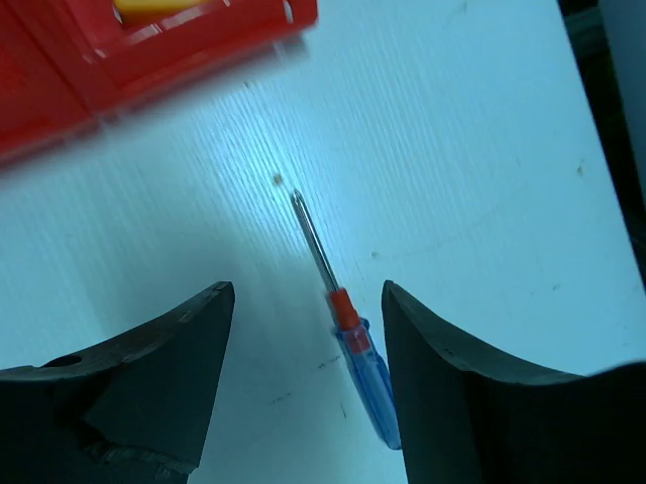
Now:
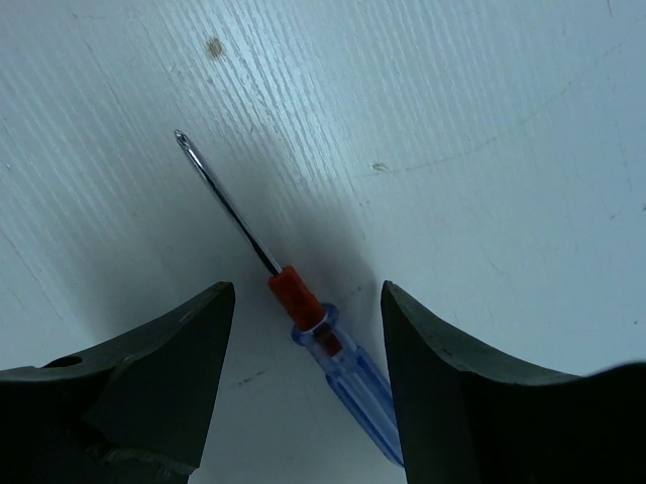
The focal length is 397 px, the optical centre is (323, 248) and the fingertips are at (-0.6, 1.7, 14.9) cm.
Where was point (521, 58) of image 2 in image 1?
[465, 191]
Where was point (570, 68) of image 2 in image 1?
[497, 197]
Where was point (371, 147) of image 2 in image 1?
[371, 243]
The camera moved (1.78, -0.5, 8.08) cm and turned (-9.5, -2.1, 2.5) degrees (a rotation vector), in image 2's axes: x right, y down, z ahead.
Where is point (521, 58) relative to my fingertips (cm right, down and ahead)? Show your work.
Match in image 1: (465, 191)
Lens distortion: small
Without the rotation = (465, 191) rotated by (9.5, 2.1, -2.5) degrees = (484, 113)
Shift in y = 113 - 58 = 55 px
Pixels from centre = 113 - 248 = -135 px
Depth = (focal length * move down - pixels from centre * move ahead) / shift = (397 * (-0.5) - (-135) * 8.08) / 55 = (-198.5 - (-1090.8)) / 55 = 892.3 / 55 = 16.2 cm
Right of the camera = (x - centre x) * depth / focal length = (521 - 323) * 16.2 / 397 = 8.1 cm
Down from the camera = (y - centre y) * depth / focal length = (58 - 248) * 16.2 / 397 = -7.8 cm
From the fingertips = (right, down, depth) - fingertips = (8.1, -7.8, 16.2) - (-0.6, 1.7, 14.9) = (8.7, -9.5, 1.3) cm
Would the fingertips close on that exact spot? no
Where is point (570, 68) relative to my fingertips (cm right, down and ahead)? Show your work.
Match in image 1: (497, 197)
Lens distortion: small
Without the rotation = (497, 197) rotated by (9.5, 2.1, -2.5) degrees = (518, 118)
Shift in x = 518 - 570 = -52 px
Pixels from centre = 518 - 323 = 195 px
Depth = (focal length * move right - pixels from centre * move ahead) / shift = (397 * 1.78 - 195 * 8.08) / (-52) = (706.66 - 1575.6) / (-52) = -868.94 / (-52) = 16.7 cm
Right of the camera ~ 10.5 cm
Down from the camera ~ -7.8 cm
From the fingertips = (right, down, depth) - fingertips = (10.5, -7.8, 16.7) - (-0.6, 1.7, 14.9) = (11.1, -9.5, 1.8) cm
Would the fingertips close on that exact spot? no
